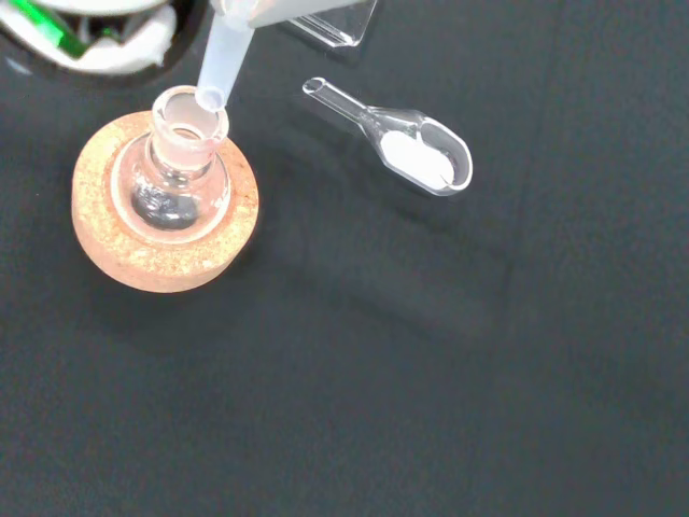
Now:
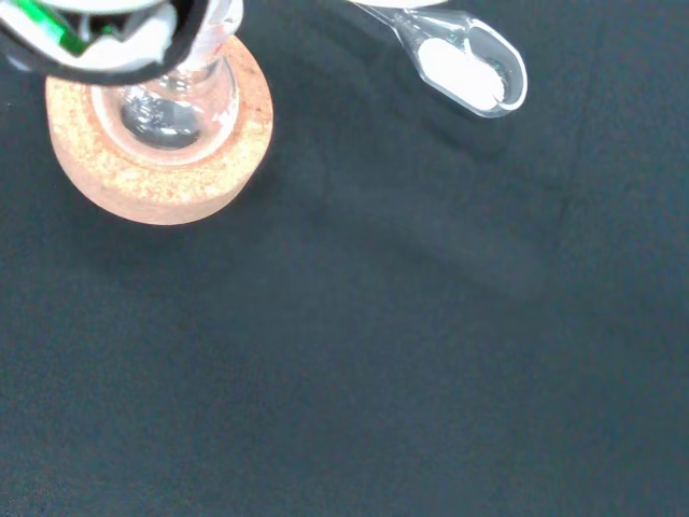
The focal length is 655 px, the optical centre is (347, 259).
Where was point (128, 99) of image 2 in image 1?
[141, 193]
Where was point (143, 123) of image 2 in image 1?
[152, 210]
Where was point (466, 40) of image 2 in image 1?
[418, 133]
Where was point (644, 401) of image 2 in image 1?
[586, 438]
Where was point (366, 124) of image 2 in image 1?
[337, 203]
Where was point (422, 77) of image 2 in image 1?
[384, 162]
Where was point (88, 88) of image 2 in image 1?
[107, 183]
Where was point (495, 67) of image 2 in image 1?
[446, 154]
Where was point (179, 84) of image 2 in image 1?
[181, 180]
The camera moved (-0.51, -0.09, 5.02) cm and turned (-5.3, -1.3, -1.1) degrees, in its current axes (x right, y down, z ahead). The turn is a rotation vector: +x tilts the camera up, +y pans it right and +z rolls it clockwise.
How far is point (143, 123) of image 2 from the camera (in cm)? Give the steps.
In image 1: (152, 210)
Lens distortion: small
With the camera's turn undone = (152, 210) rotated by (5.3, 1.3, 1.1) degrees = (167, 145)
Shift in x = 167 − 143 = 24 px
Pixels from centre = 167 − 347 = -180 px
Depth = (focal length × move right − pixels from centre × move ahead) / shift = (655 × (-0.51) − (-180) × 5.02) / 24 = (-334.05 − (-903.6)) / 24 = 569.55 / 24 = 23.7 cm
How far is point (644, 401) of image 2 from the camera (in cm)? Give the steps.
In image 1: (586, 438)
Lens distortion: small
With the camera's turn undone = (586, 438) rotated by (5.3, 1.3, 1.1) degrees = (595, 380)
Shift in x = 595 − 644 = -49 px
Pixels from centre = 595 − 347 = 248 px
Depth = (focal length × move right − pixels from centre × move ahead) / shift = (655 × (-0.51) − 248 × 5.02) / (-49) = (-334.05 − 1244.96) / (-49) = -1579.01 / (-49) = 32.2 cm
